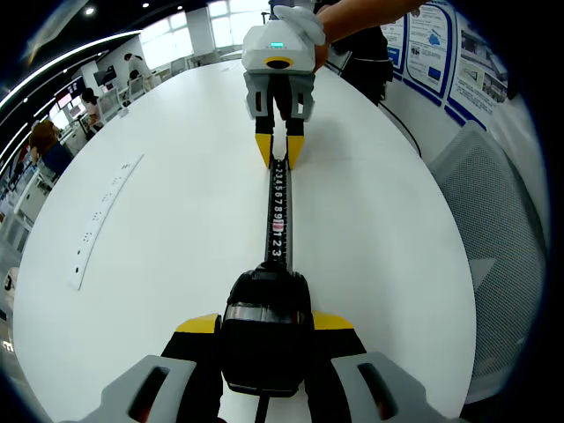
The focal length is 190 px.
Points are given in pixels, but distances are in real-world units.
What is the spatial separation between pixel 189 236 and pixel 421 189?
0.336 m

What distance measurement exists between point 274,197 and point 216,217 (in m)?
0.069

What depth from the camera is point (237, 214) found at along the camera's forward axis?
8.13 inches

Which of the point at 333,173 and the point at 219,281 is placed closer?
the point at 219,281

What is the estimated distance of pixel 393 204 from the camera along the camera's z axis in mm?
205

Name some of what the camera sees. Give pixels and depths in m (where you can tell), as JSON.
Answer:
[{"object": "grey mesh chair", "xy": [493, 230]}, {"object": "black tape measure case", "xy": [264, 324], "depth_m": 0.079}, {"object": "white power strip", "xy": [96, 219]}]

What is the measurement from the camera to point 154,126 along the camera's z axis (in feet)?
1.272

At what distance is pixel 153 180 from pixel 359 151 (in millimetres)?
340

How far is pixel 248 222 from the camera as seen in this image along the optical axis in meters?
0.200

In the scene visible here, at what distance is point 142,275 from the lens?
168 mm

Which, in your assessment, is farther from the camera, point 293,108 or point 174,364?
point 293,108

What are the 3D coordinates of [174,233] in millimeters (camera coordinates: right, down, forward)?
(-112, 12, 197)

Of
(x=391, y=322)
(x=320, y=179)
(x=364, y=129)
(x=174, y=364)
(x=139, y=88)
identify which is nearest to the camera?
(x=174, y=364)

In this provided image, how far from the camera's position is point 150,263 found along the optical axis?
0.177 meters

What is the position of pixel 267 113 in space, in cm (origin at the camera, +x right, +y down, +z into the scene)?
(-0.4, -13.4, 20.1)

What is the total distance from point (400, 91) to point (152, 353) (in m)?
1.954

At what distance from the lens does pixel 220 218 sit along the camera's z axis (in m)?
0.204

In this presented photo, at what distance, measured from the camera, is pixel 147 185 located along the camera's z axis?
0.815ft
